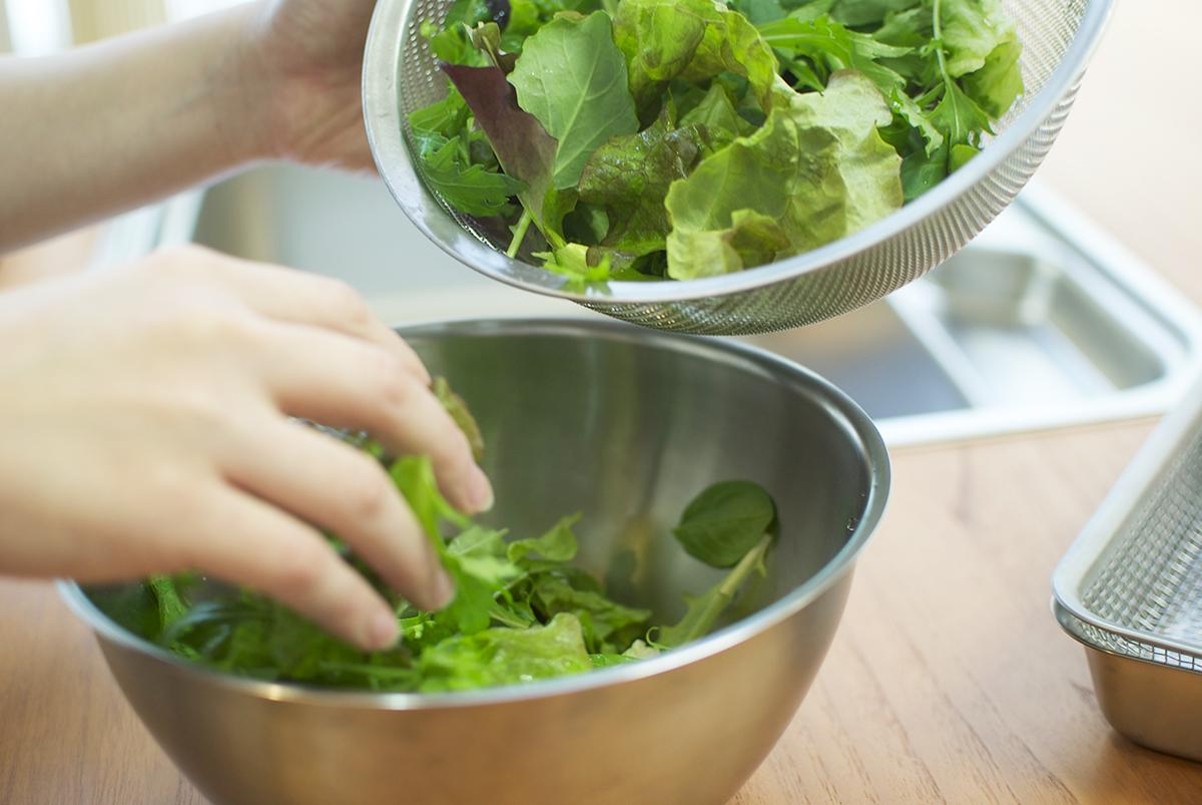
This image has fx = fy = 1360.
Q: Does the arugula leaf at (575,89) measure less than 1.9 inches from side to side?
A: yes
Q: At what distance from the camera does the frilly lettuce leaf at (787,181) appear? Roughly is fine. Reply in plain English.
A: Somewhere near 16 inches.
